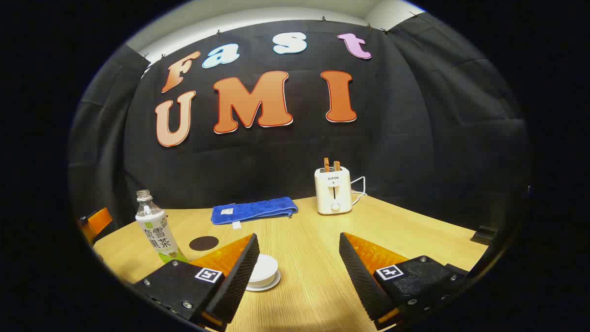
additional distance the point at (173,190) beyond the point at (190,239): 10.3 inches
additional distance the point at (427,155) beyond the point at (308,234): 7.7 inches
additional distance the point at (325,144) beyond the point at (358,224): 14.1 inches
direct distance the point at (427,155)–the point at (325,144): 23.0 inches
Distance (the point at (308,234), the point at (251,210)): 11.7 inches
